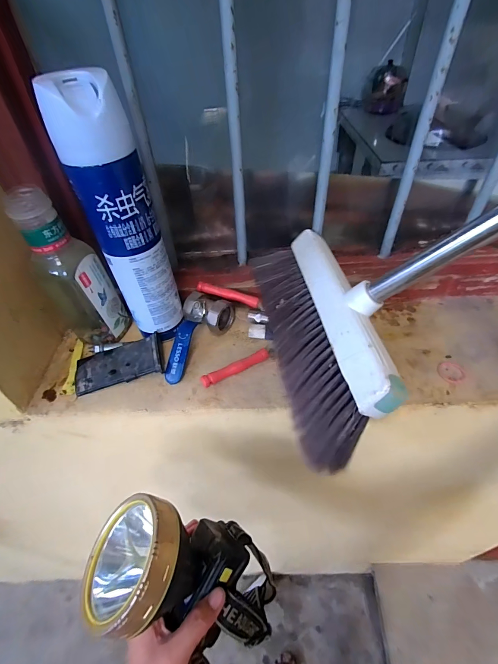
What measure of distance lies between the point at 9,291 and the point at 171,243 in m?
0.201

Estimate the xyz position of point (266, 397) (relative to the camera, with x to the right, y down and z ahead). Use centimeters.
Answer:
(2.0, 7.6, 36.9)

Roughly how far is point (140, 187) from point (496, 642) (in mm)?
1450

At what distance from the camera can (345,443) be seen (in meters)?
0.272

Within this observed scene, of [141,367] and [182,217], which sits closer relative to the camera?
[141,367]

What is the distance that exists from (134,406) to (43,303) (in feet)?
0.611

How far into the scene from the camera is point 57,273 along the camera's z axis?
354 millimetres

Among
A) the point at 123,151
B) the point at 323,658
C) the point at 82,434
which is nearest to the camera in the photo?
the point at 123,151

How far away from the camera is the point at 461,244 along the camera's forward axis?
24.3 centimetres

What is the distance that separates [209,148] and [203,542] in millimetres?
570

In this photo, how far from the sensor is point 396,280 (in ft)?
0.918

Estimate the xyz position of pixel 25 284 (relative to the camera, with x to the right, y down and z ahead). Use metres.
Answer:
(-0.268, -0.057, 0.384)

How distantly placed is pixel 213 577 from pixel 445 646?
106.2 centimetres

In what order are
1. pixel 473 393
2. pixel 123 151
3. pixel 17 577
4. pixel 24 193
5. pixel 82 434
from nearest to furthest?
pixel 123 151 → pixel 24 193 → pixel 473 393 → pixel 82 434 → pixel 17 577

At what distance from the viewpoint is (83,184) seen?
0.280m

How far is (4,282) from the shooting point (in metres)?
0.355

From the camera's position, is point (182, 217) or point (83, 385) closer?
point (83, 385)

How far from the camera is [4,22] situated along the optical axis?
293 millimetres

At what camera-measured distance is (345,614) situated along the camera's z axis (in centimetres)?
113.3

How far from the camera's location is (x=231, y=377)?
0.388 meters

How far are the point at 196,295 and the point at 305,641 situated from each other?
50.67 inches

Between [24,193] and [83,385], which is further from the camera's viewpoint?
[83,385]

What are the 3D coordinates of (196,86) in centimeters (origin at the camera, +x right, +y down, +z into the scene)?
(-8.5, -39.8, 51.9)
